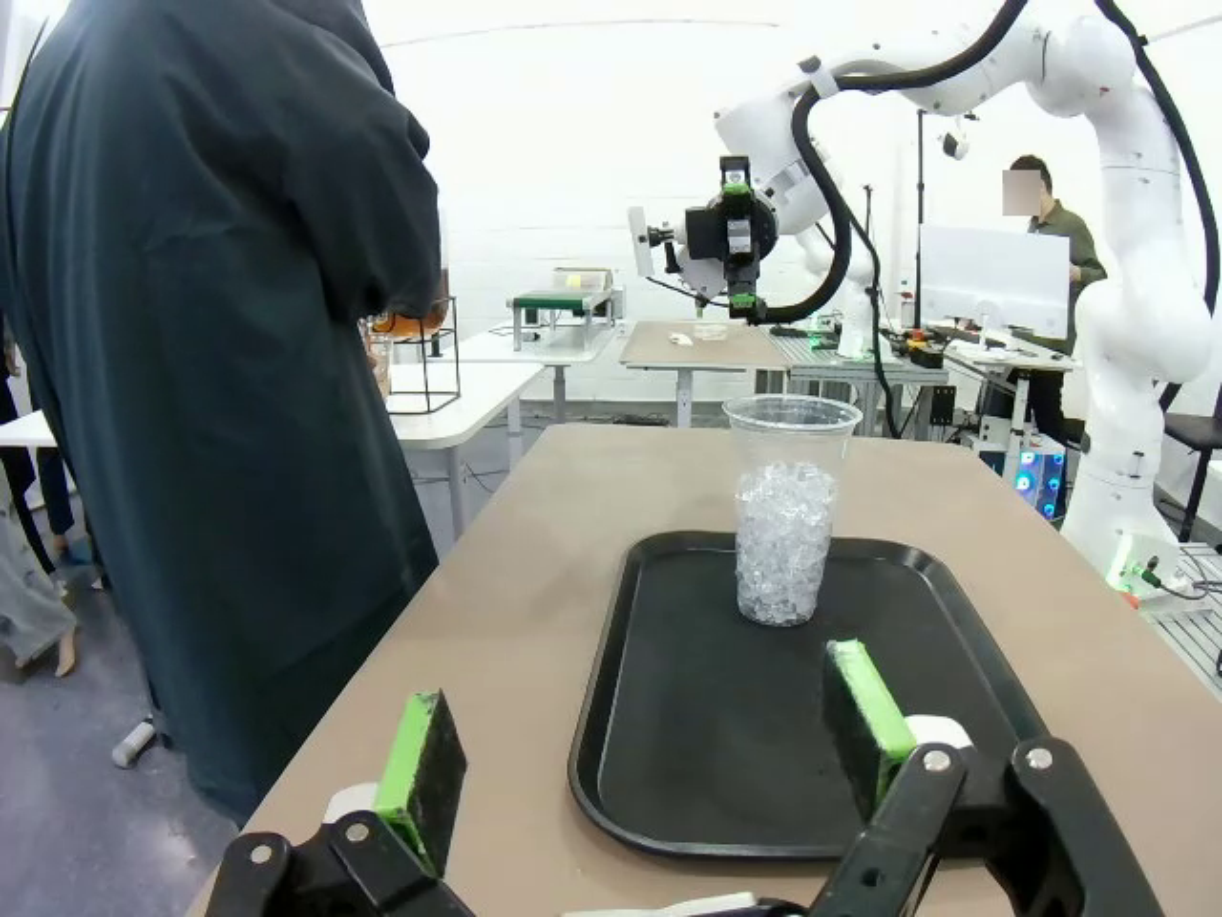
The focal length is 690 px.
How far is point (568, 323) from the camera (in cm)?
265.2
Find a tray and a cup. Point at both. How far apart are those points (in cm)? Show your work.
Tray: at (701, 755), depth ≈ 34.4 cm
Cup: at (791, 438), depth ≈ 40.6 cm
Offset across the image ≈ 18.1 cm
Depth offset = 40.6 − 34.4 = 6.2 cm
Total distance = √(offset across the image² + depth offset²) = √(18.1² + 6.2²) = 19.1 cm
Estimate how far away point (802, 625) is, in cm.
46.4
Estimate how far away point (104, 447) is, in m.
0.36
